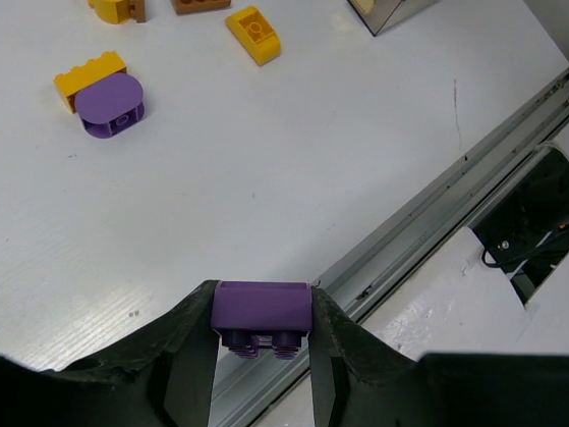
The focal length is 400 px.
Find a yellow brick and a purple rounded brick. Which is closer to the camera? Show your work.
Yellow brick: pixel (255, 35), depth ≈ 43.5 cm
Purple rounded brick: pixel (109, 106), depth ≈ 36.2 cm
Comparison: 36.2 < 43.5
Answer: purple rounded brick
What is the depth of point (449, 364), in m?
0.037
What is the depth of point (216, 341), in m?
0.141
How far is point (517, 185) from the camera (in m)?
0.513
